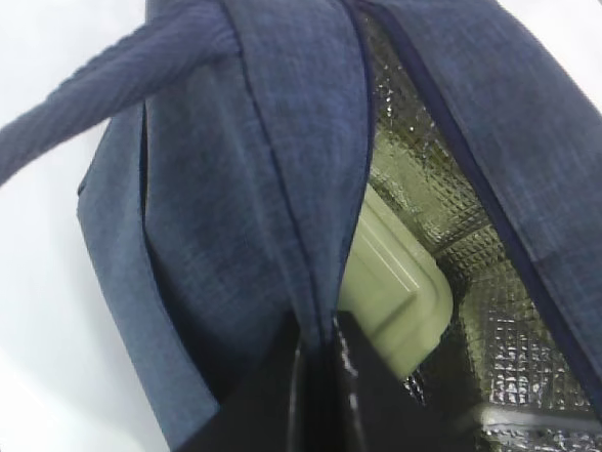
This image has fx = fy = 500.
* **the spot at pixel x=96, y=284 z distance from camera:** 285 mm.
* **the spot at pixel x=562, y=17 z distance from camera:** 512 mm.
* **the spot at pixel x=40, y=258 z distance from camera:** 279 mm.
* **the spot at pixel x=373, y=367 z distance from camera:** 90 mm.
